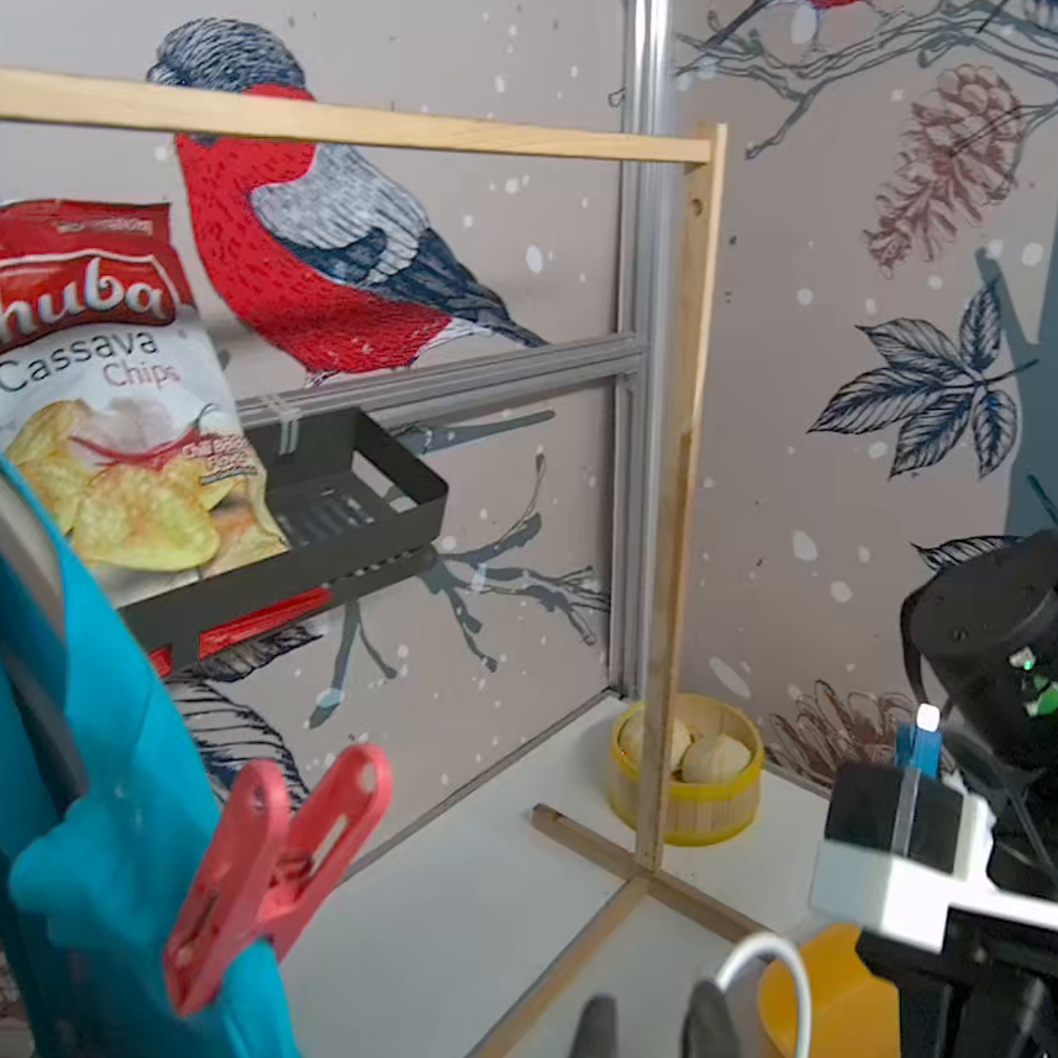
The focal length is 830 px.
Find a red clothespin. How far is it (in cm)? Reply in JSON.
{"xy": [262, 880], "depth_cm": 13.4}
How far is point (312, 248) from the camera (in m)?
0.66
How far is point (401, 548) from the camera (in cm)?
58.6
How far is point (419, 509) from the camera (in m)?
0.58
